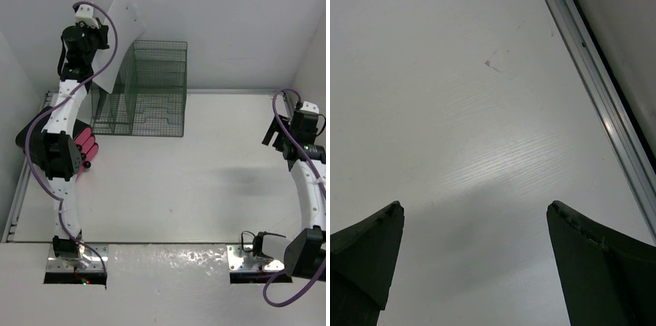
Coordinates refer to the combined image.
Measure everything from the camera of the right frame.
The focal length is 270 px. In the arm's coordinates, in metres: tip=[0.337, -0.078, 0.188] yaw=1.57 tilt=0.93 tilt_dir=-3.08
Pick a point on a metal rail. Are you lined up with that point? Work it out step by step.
Metal rail: pixel (617, 129)
Where the gripper would land if it went straight down: (488, 196)
Offset right in the image: about 0.171 m
Offset up in the image: about 0.086 m
Image right, in the arm's axes = (cos(yaw), sin(yaw)) = (cos(1.57), sin(1.57)) = (0.001, 1.000)
Image up, in the arm's axes = (-sin(yaw), cos(yaw)) = (-1.000, 0.001)
Move = offset right * image right + offset up * image up = 0.171 * (0.001, 1.000) + 0.086 * (-1.000, 0.001) = (-0.086, 0.171) m
Target = tip + move = (0.337, -0.078) + (-0.086, 0.171) = (0.251, 0.093) m
Length of the move = sqrt((-0.086)^2 + 0.171^2) = 0.191 m
Lined up (within 0.02 m)? 0.191 >= 0.02, so no
